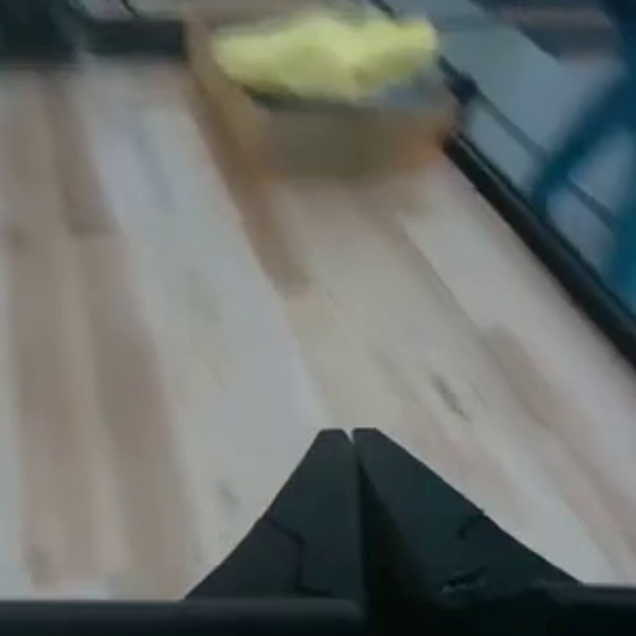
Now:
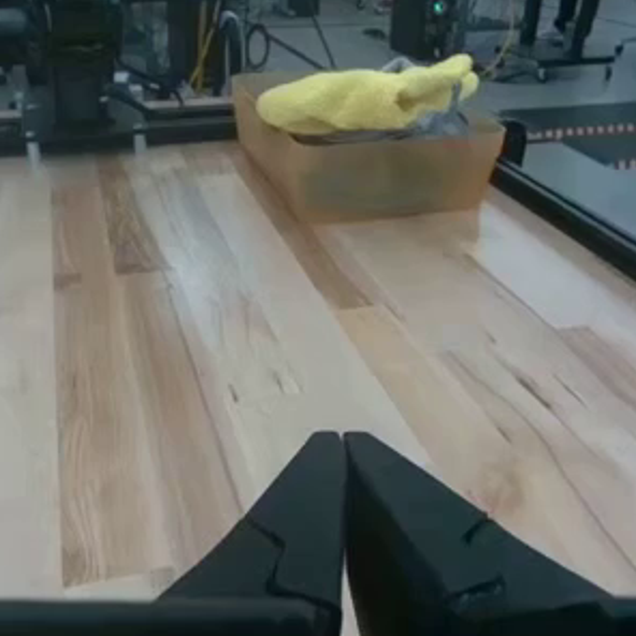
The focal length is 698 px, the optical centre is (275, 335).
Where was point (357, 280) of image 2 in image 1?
[302, 260]
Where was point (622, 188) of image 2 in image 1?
[566, 97]
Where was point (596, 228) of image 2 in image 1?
[527, 216]
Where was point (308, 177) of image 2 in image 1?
[260, 139]
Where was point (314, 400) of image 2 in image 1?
[255, 399]
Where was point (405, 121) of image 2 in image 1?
[359, 94]
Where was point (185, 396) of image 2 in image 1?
[135, 388]
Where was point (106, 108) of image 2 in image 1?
[48, 15]
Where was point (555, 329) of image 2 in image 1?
[476, 329]
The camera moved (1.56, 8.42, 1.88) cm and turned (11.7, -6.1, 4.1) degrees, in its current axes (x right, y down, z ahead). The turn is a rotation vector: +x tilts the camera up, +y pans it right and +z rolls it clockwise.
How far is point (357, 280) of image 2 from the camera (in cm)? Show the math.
Same point in image 1: (302, 260)
Lens distortion: small
Corrected for the turn = (302, 260) rotated by (-11.7, 6.1, -4.1) degrees = (377, 399)
Parallax in y = 399 - 280 = 119 px
Pixels from centre = 399 - 335 = 64 px
Depth = (focal length × move down - pixels from centre × move ahead) / parallax = (698 × 8.42 - 64 × 1.88) / 119 = (5877.16 - 120.32) / 119 = 5756.84 / 119 = 48.4 cm
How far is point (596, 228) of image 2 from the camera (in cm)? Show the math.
Same point in image 1: (527, 216)
Lens distortion: small
Corrected for the turn = (527, 216) rotated by (-11.7, 6.1, -4.1) degrees = (605, 337)
Parallax in y = 337 - 228 = 109 px
Pixels from centre = 337 - 335 = 2 px
Depth = (focal length × move down - pixels from centre × move ahead) / parallax = (698 × 8.42 - 2 × 1.88) / 109 = (5877.16 - 3.76) / 109 = 5873.4 / 109 = 53.9 cm
